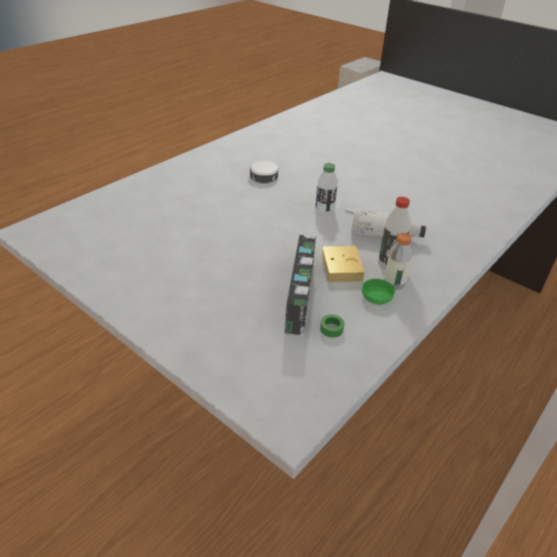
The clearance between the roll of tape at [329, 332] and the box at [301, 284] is 3.1 cm.
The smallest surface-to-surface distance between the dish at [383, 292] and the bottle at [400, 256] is 0.8 cm.
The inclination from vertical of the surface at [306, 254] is 90°.
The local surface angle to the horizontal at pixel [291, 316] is 90°.
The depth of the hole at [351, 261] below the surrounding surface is 0.3 cm.
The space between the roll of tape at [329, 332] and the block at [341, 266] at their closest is 12.8 cm.
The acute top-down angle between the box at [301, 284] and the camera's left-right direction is 82°.
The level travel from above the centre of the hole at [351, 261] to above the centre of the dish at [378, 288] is 10.2 cm.
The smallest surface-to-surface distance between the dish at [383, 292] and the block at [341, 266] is 2.2 cm.
